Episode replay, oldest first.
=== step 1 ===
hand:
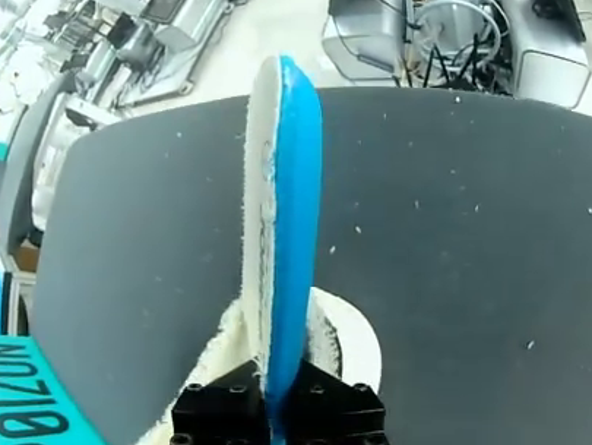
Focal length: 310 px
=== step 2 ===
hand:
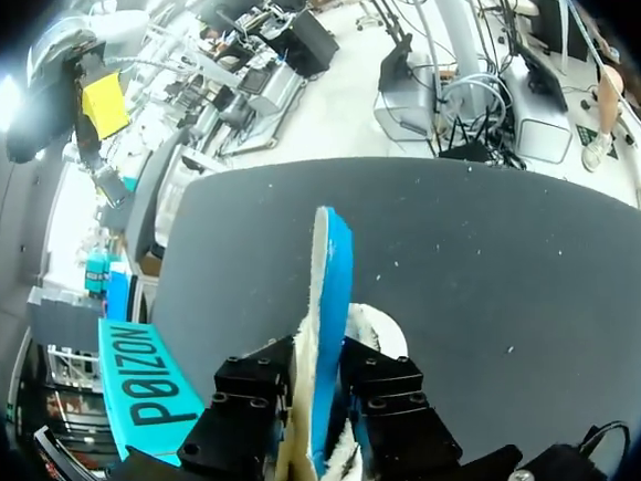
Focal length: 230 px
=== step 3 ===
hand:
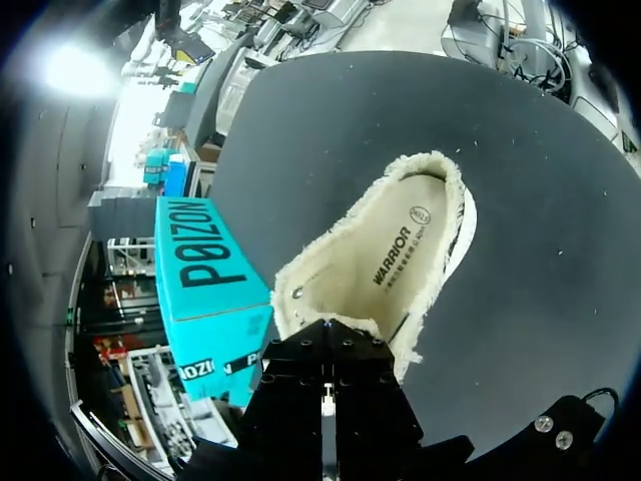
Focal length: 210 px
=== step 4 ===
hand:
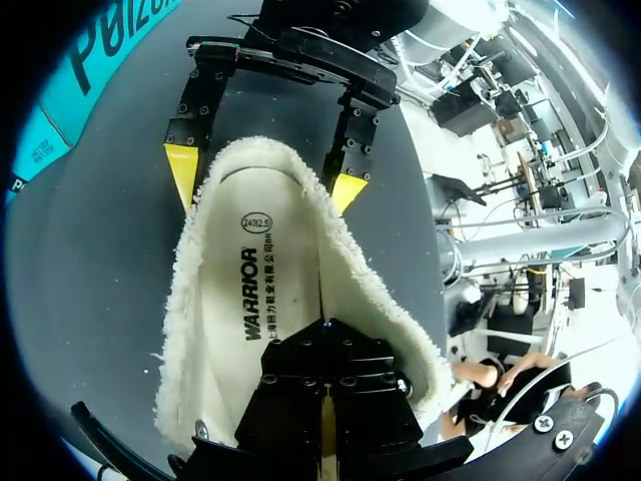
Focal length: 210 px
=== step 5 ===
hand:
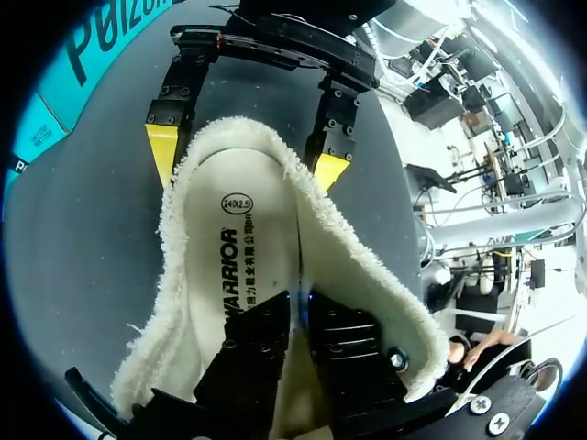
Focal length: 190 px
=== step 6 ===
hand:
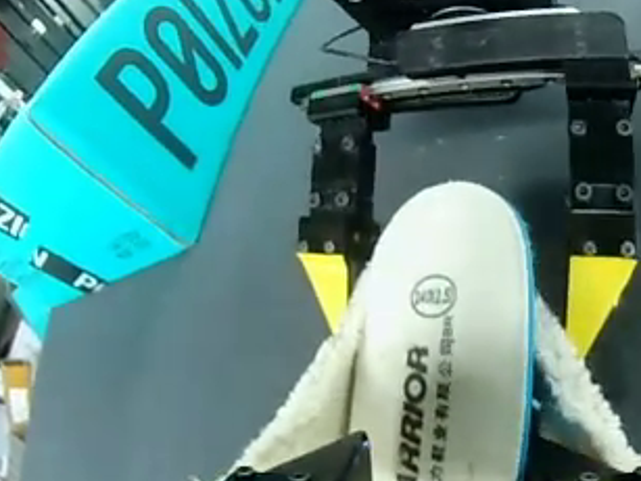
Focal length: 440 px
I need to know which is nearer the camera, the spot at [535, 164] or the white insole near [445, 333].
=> the white insole near [445, 333]
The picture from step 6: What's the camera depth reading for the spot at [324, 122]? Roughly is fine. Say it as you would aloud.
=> sixteen centimetres
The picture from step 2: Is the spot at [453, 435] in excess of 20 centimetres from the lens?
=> no
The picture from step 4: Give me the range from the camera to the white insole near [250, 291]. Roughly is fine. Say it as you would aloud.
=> eleven centimetres
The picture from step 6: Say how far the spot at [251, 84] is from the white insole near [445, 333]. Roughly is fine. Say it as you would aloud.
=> thirty-four centimetres
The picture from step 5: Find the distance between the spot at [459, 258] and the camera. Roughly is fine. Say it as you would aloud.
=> one hundred fifty-four centimetres
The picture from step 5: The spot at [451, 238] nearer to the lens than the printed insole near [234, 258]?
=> no
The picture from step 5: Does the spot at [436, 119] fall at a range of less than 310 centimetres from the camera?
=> yes
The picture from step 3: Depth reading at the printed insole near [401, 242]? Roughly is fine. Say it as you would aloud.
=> fourteen centimetres
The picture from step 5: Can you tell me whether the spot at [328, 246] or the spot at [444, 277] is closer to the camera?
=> the spot at [328, 246]
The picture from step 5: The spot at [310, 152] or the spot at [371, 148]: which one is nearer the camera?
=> the spot at [310, 152]
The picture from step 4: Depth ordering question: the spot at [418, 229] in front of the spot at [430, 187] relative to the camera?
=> yes
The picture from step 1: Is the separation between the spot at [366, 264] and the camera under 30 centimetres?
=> yes
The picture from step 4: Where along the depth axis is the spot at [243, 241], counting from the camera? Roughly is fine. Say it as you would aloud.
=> eleven centimetres
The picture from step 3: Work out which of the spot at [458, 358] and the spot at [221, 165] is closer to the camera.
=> the spot at [458, 358]
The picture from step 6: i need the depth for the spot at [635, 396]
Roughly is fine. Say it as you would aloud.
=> eleven centimetres
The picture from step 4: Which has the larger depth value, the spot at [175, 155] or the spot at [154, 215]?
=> the spot at [154, 215]
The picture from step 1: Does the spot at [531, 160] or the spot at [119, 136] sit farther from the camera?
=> the spot at [119, 136]
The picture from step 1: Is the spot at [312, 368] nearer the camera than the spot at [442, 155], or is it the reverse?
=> the spot at [312, 368]
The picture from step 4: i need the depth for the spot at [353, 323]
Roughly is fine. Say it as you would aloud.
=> ten centimetres
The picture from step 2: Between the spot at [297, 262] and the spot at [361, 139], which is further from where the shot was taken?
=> the spot at [361, 139]
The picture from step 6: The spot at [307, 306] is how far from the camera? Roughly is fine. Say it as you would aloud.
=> twenty-two centimetres
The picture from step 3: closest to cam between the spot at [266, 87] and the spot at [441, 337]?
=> the spot at [441, 337]
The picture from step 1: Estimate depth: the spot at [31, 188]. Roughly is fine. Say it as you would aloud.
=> seventy-seven centimetres
